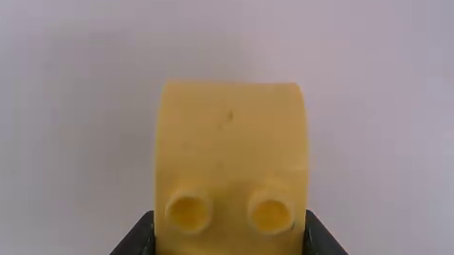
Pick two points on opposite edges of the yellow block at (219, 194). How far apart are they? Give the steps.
Real span ≈ 3.1 cm
Endpoints: (154, 193), (305, 197)
Span in pixels = √((305 - 154)² + (197 - 193)²) = 151 px
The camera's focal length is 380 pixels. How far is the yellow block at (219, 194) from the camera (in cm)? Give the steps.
Depth = focal length × real span / span in pixels = 380 × 3.1 / 151 = 7.8 cm
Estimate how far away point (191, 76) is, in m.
0.140
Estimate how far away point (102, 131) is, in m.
0.140
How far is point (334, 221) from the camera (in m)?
0.147
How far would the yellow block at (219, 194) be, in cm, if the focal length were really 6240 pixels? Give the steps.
Depth = focal length × real span / span in pixels = 6240 × 3.1 / 151 = 128.1 cm
